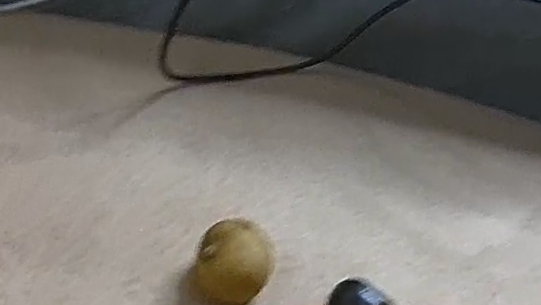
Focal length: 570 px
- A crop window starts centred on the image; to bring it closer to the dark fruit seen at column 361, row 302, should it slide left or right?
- right
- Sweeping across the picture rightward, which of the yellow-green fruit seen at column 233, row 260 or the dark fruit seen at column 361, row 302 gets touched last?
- the dark fruit
